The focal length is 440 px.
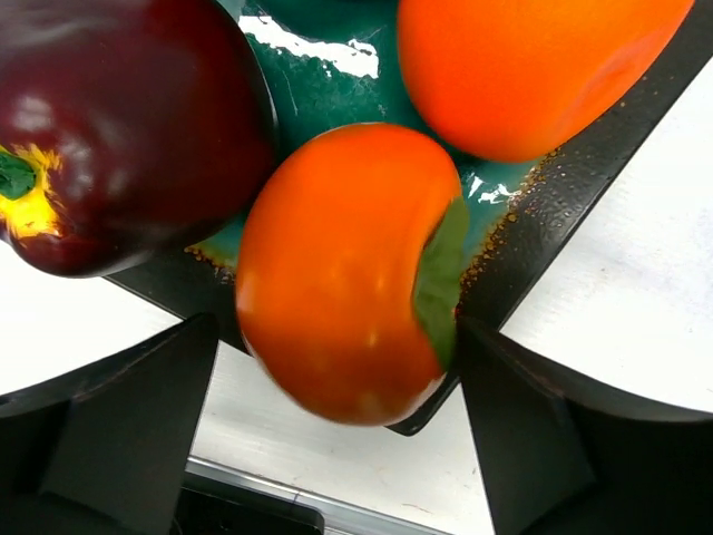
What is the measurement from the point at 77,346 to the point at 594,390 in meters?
0.20

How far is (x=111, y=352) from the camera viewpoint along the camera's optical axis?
190mm

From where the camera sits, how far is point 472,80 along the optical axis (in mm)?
104

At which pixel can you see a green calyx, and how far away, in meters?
[441,276], 0.118 meters

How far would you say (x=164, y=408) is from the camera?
0.11m

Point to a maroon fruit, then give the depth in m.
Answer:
(123, 123), 0.089 m

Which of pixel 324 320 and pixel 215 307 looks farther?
pixel 215 307

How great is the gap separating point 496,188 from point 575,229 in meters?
0.03

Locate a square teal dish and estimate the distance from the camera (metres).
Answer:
(579, 190), 0.156 metres

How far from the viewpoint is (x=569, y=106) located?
107mm

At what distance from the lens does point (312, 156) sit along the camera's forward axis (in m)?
0.11

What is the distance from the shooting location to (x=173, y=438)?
11.5 cm

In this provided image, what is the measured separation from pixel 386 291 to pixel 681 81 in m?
0.13

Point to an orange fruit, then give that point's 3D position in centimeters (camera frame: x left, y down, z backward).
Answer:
[535, 67], at (-4.1, -4.6, -9.6)

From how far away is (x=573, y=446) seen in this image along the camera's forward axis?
71mm

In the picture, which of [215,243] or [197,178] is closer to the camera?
[197,178]

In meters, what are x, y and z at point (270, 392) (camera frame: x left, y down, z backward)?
(0.037, 0.053, -0.196)

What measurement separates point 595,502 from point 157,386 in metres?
0.09

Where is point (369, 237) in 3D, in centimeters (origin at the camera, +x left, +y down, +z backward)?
(-0.4, -0.9, -10.3)

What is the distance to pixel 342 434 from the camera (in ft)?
0.67
